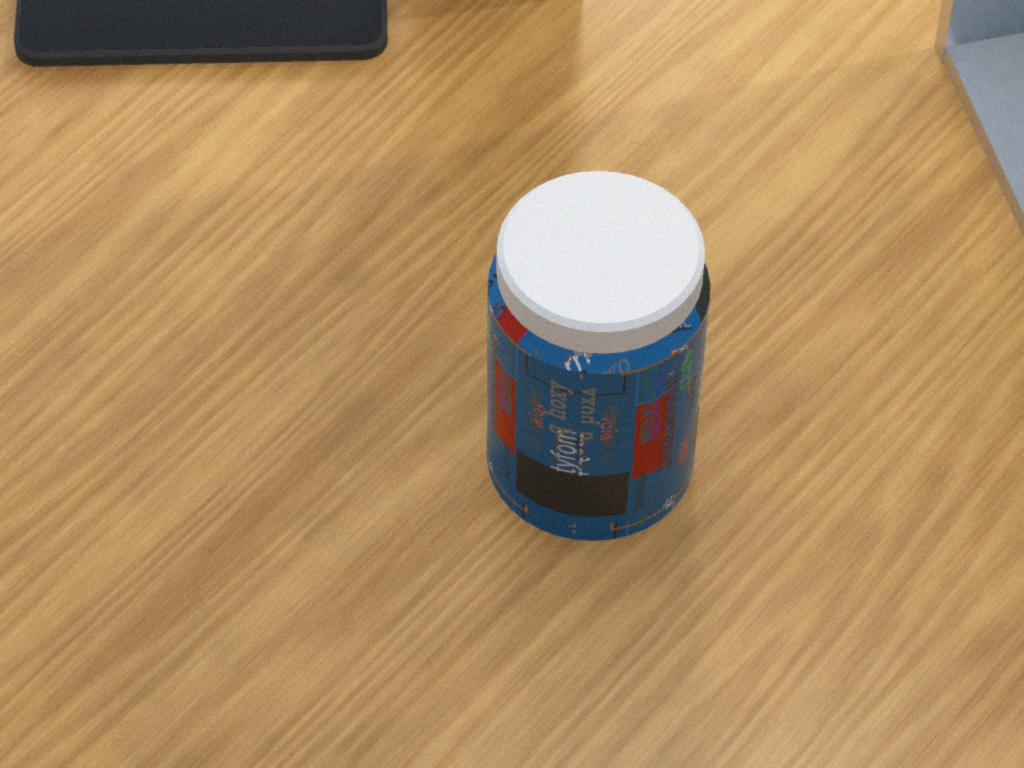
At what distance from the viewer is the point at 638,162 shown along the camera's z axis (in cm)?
117.5

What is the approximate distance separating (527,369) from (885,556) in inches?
6.09

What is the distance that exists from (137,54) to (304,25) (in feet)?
0.214

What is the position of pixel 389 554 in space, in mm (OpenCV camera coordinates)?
(-42, 58, 1067)

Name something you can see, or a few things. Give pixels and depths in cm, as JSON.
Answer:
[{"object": "jar", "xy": [595, 355], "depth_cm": 98.8}]

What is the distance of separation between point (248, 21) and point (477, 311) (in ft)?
0.534

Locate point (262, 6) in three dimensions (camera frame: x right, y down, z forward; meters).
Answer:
(-0.097, -0.147, 1.211)

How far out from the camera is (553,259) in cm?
99.1

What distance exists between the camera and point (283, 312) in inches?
44.50

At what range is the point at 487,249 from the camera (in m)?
1.149

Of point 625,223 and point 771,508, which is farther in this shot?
point 771,508

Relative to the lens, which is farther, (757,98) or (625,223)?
(757,98)

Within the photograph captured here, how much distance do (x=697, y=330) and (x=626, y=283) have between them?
0.031 meters

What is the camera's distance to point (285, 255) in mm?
1146

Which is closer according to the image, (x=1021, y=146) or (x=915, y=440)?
(x=915, y=440)

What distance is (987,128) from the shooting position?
117.5 cm

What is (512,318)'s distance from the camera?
99.8 centimetres

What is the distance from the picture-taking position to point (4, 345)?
1120 mm
